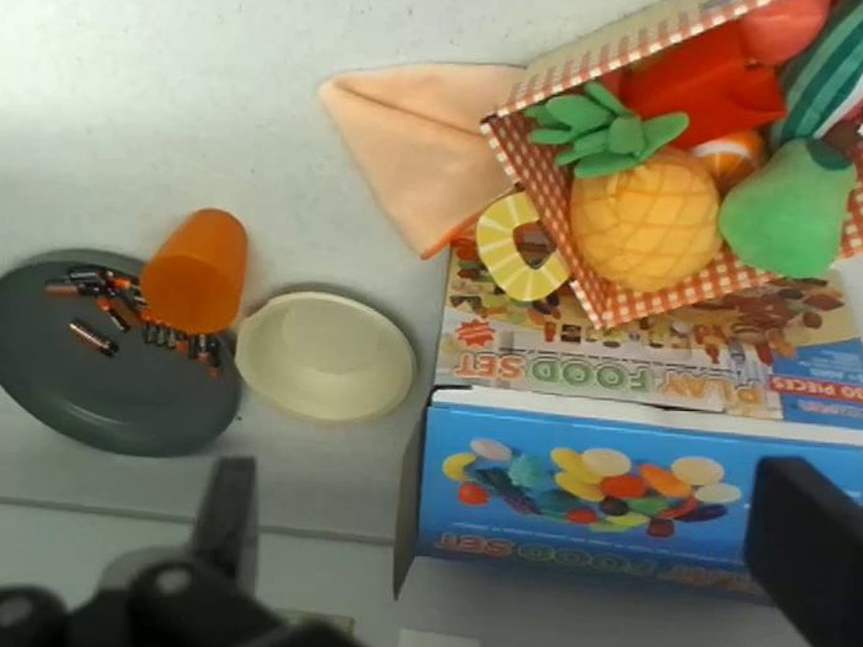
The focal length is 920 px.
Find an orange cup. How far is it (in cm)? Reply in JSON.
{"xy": [196, 271], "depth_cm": 68.7}
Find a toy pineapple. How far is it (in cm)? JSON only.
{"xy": [646, 224], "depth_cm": 54.6}
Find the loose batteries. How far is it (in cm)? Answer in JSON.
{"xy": [93, 336], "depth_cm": 85.0}
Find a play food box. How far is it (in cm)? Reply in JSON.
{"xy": [627, 480], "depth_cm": 61.3}
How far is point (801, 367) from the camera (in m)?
0.601
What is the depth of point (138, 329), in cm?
83.6
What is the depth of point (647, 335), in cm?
62.6
